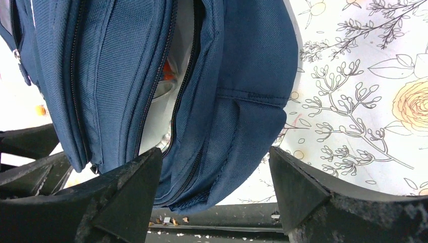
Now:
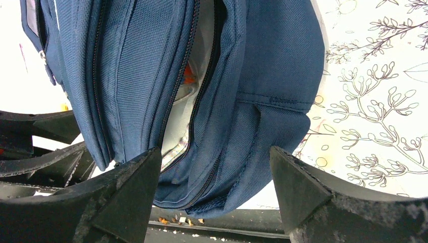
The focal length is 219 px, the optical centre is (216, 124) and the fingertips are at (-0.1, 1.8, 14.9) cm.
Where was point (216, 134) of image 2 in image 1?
[198, 129]
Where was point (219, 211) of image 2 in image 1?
[203, 205]
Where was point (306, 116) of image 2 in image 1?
[283, 111]
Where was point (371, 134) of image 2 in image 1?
[342, 127]
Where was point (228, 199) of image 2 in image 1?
[211, 193]
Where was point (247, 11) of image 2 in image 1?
[224, 10]
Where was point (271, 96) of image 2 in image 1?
[250, 91]
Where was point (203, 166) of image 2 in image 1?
[186, 160]
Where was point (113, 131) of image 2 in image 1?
[91, 130]
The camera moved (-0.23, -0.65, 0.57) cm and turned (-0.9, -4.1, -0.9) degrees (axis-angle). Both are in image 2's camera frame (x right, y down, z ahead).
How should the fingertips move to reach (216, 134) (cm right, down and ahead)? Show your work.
Match in image 1: (198, 129)
Lens distortion: small, but the point shifts too little to triangulate reliably
Estimated depth ≈ 15.7 cm
Right of the camera = (x - centre x) × depth / focal length = (216 - 216) × 15.7 / 219 = 0.0 cm
Down from the camera = (y - centre y) × depth / focal length = (134 - 124) × 15.7 / 219 = 0.7 cm
From the fingertips = (right, down, depth) - fingertips = (0.0, 0.7, 15.7) - (-0.1, 1.8, 14.9) = (0.1, -1.1, 0.8) cm
Would closing now pinch that exact spot? maybe
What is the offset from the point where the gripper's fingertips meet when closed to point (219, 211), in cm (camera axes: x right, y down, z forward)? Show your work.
Match in image 1: (203, 205)
Lens distortion: small
Without the rotation = (203, 205) rotated by (0.9, 4.1, 0.9) degrees = (217, 201)
Parallax in y = 201 - 211 = -10 px
Pixels from centre = 201 - 124 = 77 px
Depth = (focal length × move down - pixels from centre × move ahead) / parallax = (219 × (-0.65) - 77 × 0.57) / (-10) = (-142.35 - 43.89) / (-10) = -186.24 / (-10) = 18.6 cm
Right of the camera = (x - centre x) × depth / focal length = (219 - 216) × 18.6 / 219 = 0.3 cm
Down from the camera = (y - centre y) × depth / focal length = (211 - 124) × 18.6 / 219 = 7.4 cm
From the fingertips = (right, down, depth) - fingertips = (0.3, 7.4, 18.6) - (-0.1, 1.8, 14.9) = (0.4, 5.6, 3.7) cm
Would closing now pinch that exact spot? no
